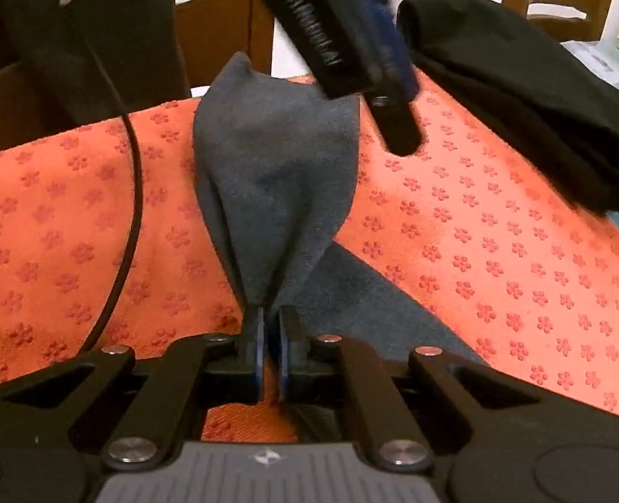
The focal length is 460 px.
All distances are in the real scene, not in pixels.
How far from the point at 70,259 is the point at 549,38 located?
0.465 metres

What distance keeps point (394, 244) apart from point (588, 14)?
83.6 centimetres

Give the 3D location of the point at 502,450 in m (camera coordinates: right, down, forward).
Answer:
(0.028, 0.028, 0.057)

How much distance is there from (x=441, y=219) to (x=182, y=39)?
304 millimetres

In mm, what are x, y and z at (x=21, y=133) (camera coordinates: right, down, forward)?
(-228, -90, 307)

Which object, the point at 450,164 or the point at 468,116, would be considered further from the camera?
the point at 468,116

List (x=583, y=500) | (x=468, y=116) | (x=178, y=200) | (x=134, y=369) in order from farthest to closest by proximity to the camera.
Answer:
(x=468, y=116) → (x=178, y=200) → (x=134, y=369) → (x=583, y=500)

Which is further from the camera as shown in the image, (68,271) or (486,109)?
(486,109)

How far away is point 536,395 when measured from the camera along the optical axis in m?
0.071

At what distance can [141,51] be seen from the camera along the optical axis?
0.299 meters

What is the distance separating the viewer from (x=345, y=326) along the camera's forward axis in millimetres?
186

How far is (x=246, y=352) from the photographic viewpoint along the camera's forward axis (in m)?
0.100

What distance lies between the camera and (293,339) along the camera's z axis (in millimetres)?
108

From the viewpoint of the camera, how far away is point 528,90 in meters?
0.317

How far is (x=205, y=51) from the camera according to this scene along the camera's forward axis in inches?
16.72

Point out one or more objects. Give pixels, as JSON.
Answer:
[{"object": "black cable", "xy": [137, 193]}]

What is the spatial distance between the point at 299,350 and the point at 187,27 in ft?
1.302

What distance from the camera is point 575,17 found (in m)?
0.720
